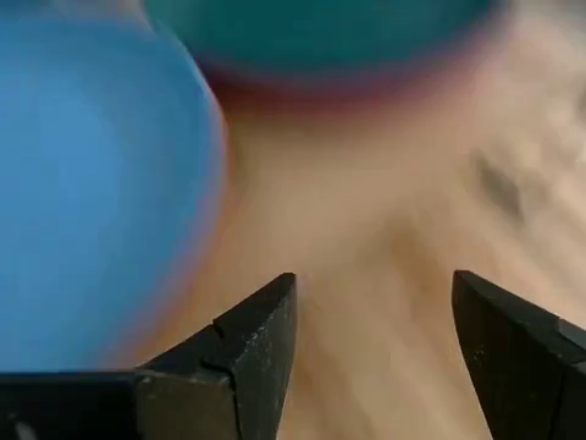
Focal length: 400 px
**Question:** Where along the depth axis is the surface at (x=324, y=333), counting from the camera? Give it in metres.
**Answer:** Around 0.282 m.

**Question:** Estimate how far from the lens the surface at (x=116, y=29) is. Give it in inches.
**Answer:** About 7.3 in.

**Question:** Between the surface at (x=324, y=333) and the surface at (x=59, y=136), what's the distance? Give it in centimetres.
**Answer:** They're about 19.6 cm apart.

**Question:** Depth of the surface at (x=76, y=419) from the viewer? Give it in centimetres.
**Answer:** The depth is 3.9 cm.

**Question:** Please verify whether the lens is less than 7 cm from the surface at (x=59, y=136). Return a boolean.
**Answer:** False

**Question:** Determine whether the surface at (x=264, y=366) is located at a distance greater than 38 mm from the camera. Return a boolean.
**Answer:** True

